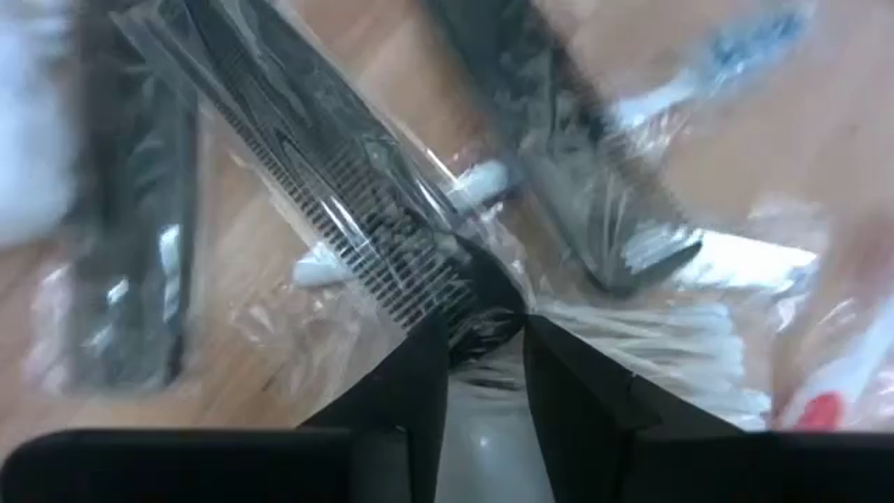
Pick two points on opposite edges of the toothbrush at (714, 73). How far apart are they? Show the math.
Actual size ≈ 1.2 cm
Edge pixels: (703, 50), (721, 87)
Apparent size = √((721 - 703)² + (87 - 50)²) = 41 px
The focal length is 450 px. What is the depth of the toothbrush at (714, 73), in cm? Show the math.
Depth = focal length × actual size / apparent size = 450 × 1.2 / 41 = 13.2 cm
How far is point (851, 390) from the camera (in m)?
0.128
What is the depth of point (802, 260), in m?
0.130
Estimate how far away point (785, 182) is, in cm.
13.2
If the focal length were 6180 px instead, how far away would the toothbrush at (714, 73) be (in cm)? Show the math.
Depth = focal length × actual size / apparent size = 6180 × 1.2 / 41 = 180.9 cm
